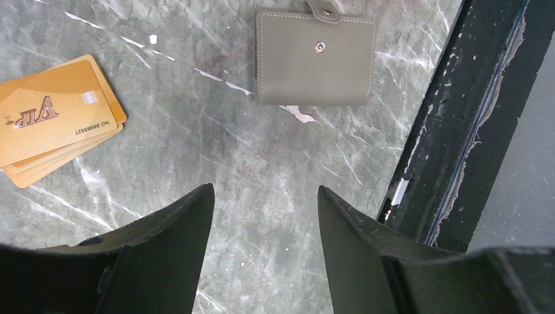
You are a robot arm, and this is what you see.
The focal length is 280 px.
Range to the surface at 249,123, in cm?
25.1 cm

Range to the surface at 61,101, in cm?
20.6 cm

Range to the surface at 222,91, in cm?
24.2 cm

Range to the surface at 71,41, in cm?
21.0 cm

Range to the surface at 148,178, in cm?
23.5 cm

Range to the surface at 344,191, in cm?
28.2 cm

